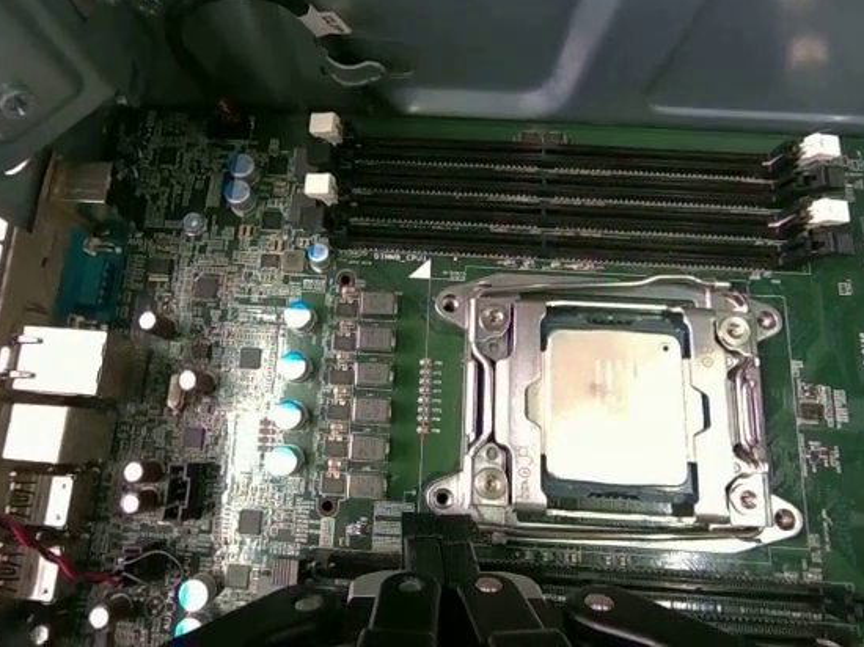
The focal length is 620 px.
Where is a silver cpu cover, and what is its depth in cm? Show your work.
Pixel: (616, 415)
Edges: (611, 543), (626, 282)
Size in pixels = sqrt((626 - 611)^2 + (543 - 282)^2) = 261 px
Real size ≈ 7.4 cm
Depth = focal length * real size / size in pixels = 620 * 7.4 / 261 = 17.6 cm
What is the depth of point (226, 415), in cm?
18.2
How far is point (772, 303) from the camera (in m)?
0.186
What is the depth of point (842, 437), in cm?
17.6
